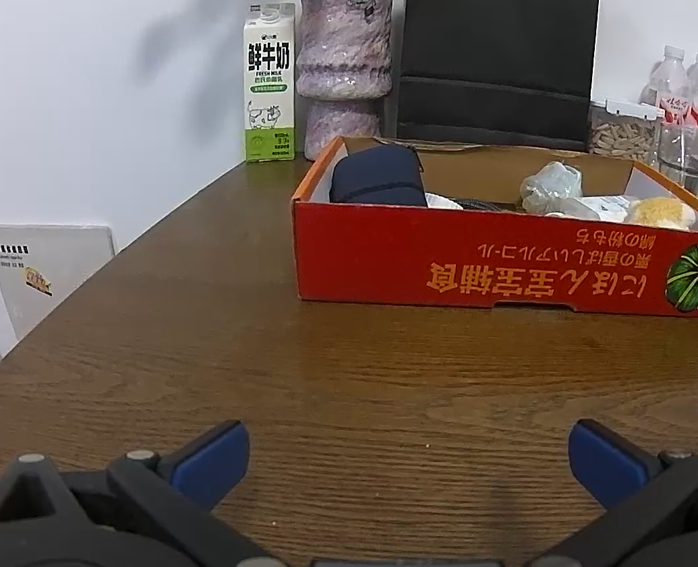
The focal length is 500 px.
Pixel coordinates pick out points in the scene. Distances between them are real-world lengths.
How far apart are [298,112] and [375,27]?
0.591ft

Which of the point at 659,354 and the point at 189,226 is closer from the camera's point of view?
the point at 659,354

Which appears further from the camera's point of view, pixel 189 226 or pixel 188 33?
pixel 188 33

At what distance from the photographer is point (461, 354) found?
291 millimetres

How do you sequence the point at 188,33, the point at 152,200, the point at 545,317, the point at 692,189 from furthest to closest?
the point at 152,200 → the point at 188,33 → the point at 692,189 → the point at 545,317

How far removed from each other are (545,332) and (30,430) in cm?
31.9

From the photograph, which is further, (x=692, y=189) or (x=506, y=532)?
(x=692, y=189)

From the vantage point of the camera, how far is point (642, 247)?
296 mm

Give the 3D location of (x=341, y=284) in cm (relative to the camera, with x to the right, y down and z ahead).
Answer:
(-0.5, 0.0, 33.7)

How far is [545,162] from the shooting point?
499mm

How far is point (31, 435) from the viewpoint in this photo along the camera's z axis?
0.23 m

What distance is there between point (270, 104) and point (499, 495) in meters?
0.63

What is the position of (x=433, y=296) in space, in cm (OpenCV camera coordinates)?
(5.7, 0.8, 33.4)

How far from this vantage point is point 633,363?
0.904ft

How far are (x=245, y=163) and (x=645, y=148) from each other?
579 millimetres

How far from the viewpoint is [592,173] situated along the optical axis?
0.50 meters

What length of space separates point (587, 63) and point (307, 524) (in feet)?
2.06

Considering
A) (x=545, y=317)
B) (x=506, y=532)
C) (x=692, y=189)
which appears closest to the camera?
(x=506, y=532)

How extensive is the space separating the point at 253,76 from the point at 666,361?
628mm

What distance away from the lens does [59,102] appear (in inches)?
33.38

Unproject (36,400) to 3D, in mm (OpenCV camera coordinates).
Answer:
(-187, 66, 252)

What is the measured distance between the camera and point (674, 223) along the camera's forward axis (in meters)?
0.33

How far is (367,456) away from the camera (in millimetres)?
222
